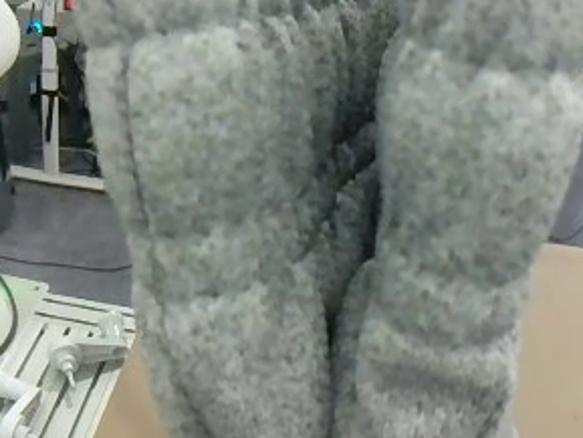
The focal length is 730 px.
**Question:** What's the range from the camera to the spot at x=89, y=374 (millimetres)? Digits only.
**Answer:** 793

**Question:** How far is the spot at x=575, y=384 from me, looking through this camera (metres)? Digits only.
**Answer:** 0.665

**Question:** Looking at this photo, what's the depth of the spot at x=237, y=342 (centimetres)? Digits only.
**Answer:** 7.6

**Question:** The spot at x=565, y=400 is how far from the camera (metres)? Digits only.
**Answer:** 0.646

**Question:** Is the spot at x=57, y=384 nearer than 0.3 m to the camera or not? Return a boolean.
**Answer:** false

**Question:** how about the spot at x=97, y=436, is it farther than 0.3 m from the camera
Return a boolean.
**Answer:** true

